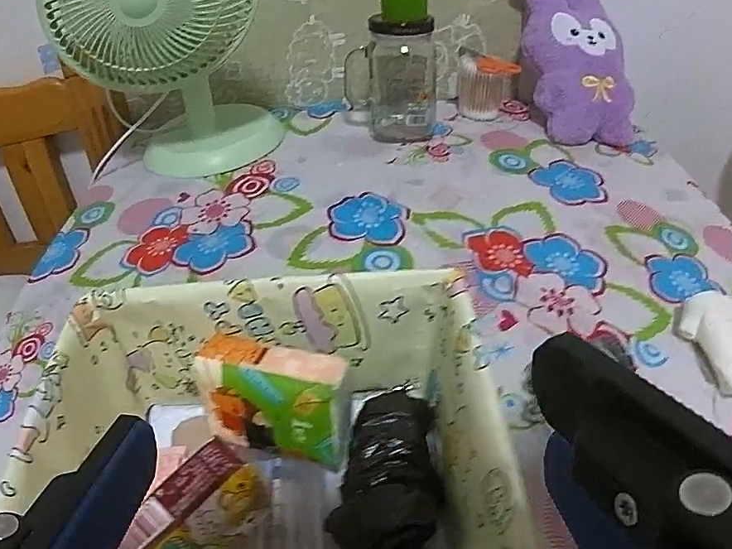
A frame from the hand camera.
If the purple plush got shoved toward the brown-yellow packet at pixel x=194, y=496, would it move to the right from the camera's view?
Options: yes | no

no

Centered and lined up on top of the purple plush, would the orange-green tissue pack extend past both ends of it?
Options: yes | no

no

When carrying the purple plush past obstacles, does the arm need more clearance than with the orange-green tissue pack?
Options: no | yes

yes

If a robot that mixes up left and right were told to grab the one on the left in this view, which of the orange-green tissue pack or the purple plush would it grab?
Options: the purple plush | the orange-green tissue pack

the purple plush

